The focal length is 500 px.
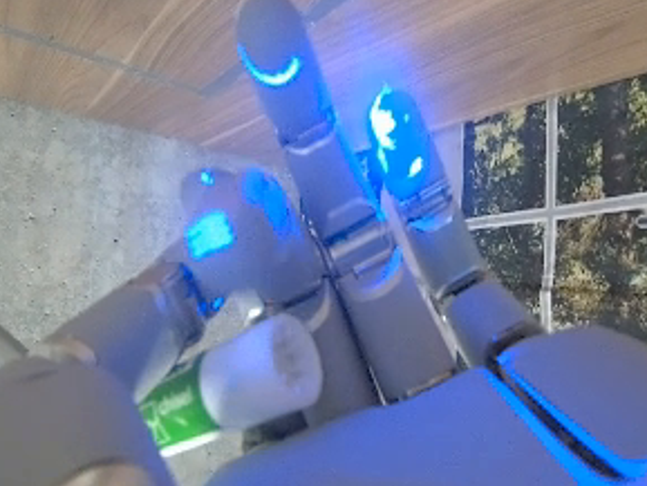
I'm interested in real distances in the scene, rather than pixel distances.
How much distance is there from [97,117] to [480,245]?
527 millimetres

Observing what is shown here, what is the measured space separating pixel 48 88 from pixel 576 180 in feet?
1.938

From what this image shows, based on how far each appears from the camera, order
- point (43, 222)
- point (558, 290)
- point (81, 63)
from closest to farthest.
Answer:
point (558, 290) < point (81, 63) < point (43, 222)

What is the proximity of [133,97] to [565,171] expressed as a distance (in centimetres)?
48.6

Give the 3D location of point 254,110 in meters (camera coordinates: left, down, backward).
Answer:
(0.083, -0.144, -0.620)

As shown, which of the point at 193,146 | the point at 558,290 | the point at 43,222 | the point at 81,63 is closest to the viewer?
the point at 558,290

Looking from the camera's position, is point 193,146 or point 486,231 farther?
point 193,146

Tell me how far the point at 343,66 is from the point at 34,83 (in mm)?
376

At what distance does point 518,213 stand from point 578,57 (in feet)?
0.513

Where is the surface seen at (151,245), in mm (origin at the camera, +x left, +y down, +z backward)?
(264, 6, -776)

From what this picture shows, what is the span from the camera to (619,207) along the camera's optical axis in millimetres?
437

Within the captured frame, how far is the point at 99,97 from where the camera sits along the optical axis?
626 millimetres

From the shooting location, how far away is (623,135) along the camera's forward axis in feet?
1.449

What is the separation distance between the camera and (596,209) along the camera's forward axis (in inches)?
17.87

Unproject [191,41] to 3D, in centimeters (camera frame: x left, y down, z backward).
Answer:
(11.6, -16.1, -45.8)

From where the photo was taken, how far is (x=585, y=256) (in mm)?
456

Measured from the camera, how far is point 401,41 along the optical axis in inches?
16.58

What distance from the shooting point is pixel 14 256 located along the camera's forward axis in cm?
67.5

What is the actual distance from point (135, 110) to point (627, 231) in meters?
0.576

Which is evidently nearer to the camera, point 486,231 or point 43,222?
point 486,231

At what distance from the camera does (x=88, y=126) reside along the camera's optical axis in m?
0.730

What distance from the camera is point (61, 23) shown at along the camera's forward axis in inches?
17.66

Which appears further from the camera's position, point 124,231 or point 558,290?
point 124,231
